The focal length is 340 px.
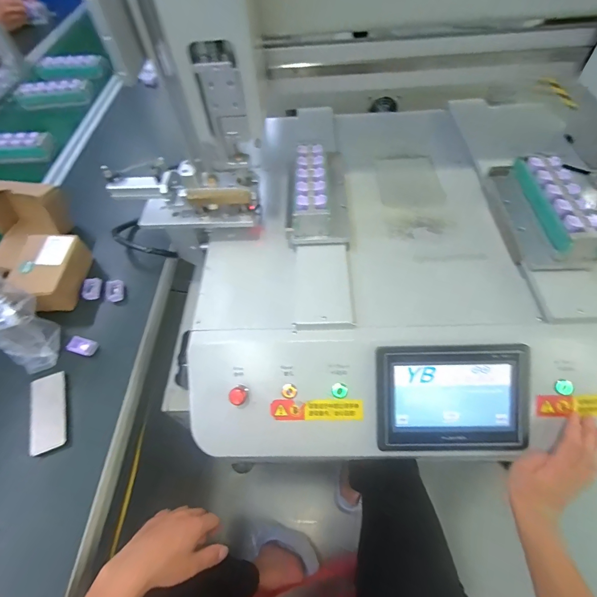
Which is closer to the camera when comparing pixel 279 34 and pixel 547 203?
pixel 279 34

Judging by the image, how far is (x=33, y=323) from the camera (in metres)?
0.475

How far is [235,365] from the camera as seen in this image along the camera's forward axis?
1.576ft

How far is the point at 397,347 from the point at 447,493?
0.717m

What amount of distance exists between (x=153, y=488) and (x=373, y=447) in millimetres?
844

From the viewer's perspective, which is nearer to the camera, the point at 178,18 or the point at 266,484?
the point at 178,18

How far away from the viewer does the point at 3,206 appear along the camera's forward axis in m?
0.657

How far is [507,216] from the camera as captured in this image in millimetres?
542

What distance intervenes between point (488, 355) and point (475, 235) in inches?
8.15

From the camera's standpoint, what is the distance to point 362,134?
2.473 ft

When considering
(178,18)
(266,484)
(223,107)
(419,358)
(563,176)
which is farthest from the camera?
(266,484)

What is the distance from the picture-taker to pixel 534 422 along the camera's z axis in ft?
1.537

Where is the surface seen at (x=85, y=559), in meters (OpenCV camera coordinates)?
(-0.251, 0.308, 0.400)

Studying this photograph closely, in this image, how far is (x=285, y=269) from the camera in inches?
20.14

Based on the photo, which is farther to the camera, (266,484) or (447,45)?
(266,484)

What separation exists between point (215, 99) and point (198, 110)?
0.99 inches

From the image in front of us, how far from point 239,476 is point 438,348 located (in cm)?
90.2

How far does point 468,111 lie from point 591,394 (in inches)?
24.16

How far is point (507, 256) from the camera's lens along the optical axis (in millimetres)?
523

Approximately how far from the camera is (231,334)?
0.478 metres

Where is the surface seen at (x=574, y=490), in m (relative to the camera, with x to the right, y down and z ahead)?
(0.346, 0.241, 0.426)

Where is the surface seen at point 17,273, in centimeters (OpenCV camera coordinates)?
(-45.0, -4.0, 54.3)

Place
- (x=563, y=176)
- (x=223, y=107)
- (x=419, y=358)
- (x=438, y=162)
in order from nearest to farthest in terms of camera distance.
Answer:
(x=223, y=107), (x=419, y=358), (x=563, y=176), (x=438, y=162)
